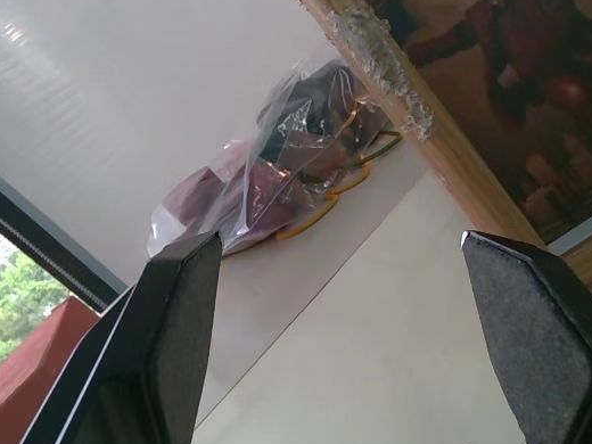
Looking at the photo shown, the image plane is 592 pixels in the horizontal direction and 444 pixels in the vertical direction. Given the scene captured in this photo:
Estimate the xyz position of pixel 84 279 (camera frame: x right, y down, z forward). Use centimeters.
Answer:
(-31.8, 8.7, 68.1)

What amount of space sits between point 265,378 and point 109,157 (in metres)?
0.559

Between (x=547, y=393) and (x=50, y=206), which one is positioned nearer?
(x=547, y=393)

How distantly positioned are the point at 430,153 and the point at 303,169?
22.0 cm

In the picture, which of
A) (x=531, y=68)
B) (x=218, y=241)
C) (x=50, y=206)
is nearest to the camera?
(x=218, y=241)

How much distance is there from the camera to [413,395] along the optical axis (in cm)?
16.3

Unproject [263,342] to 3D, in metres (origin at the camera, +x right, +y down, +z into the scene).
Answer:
(-0.019, 0.071, 0.266)

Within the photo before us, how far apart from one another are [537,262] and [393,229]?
192mm

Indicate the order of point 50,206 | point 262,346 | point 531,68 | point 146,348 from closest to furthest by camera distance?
1. point 146,348
2. point 531,68
3. point 262,346
4. point 50,206

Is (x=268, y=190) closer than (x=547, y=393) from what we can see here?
No

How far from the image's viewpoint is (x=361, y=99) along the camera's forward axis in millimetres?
371

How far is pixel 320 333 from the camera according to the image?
0.769 feet

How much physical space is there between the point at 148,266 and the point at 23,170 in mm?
705

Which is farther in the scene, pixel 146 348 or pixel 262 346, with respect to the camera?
pixel 262 346

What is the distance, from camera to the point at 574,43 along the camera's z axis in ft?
0.498

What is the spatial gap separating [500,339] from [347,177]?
0.933 feet

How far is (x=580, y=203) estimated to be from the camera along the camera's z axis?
160 mm

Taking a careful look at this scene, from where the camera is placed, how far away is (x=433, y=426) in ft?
0.484

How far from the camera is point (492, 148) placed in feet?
0.536

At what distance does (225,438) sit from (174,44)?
24.78 inches

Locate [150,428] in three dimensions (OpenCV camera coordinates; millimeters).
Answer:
(-21, 30, 66)

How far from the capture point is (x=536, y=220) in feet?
0.540

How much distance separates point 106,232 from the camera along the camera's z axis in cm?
69.9
